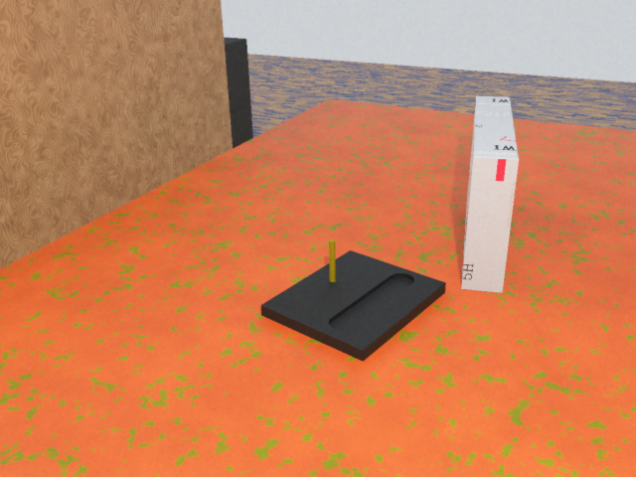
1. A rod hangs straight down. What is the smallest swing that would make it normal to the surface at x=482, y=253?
Around 90°
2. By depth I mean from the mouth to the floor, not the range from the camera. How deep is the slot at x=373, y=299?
Around 0.4 cm
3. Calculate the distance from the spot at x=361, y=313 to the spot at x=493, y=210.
Around 12.4 cm
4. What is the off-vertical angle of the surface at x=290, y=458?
Around 90°
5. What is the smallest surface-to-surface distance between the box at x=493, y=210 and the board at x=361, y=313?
Around 1.4 cm
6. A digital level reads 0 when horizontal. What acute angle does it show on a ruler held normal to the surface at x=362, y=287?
Around 89°
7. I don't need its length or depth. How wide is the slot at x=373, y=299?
Around 2.0 cm
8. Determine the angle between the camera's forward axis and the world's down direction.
Around 64°
